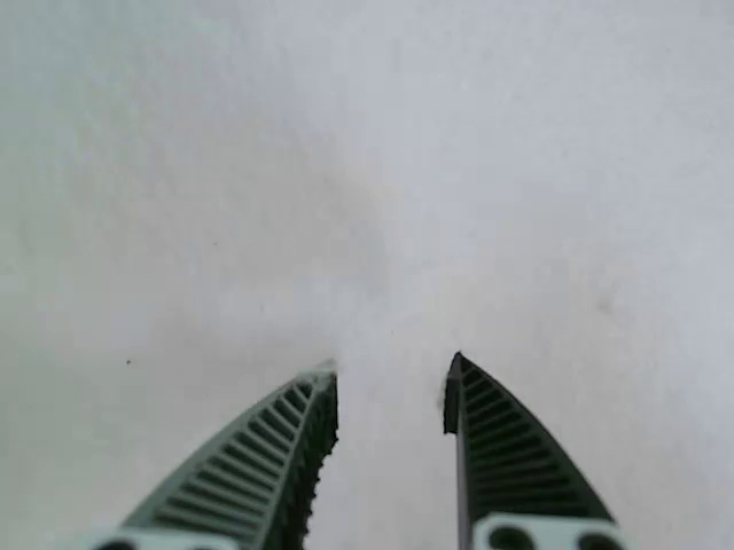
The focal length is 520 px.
- So how far is the spot at pixel (278, 478) from the spot at pixel (559, 226) (cm)?
- 13.3 centimetres.
- What's the z-distance of the spot at pixel (187, 69) from the camera (cm)?
- 16.3 centimetres.
- Does the camera see the spot at pixel (278, 478) at a greater distance than the spot at pixel (531, 204)? True or false?
- False.
- Judging from the image, how far is the spot at pixel (693, 135) from the spot at pixel (143, 414) (cm)?
- 21.1 centimetres.
- How long would a straight line from the spot at pixel (270, 123) to the spot at pixel (531, 204) be (cm)?
- 9.2 centimetres.
- depth of the spot at pixel (143, 414)
Report lengths in cm.
- 16.7 centimetres.
- How far does the camera sit from the spot at pixel (270, 123) (cm)?
- 16.7 centimetres.
